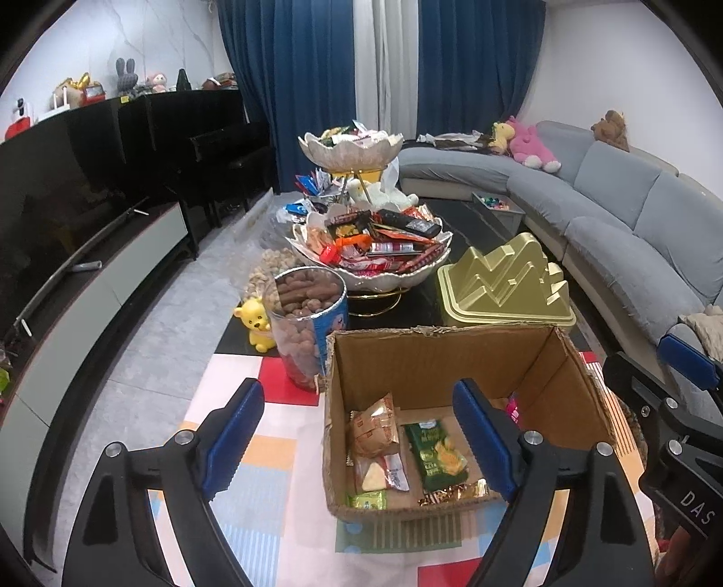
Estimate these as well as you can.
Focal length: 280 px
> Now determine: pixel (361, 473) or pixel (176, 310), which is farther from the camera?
pixel (176, 310)
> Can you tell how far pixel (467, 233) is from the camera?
approx. 72.6 centimeters
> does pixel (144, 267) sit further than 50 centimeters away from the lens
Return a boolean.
true
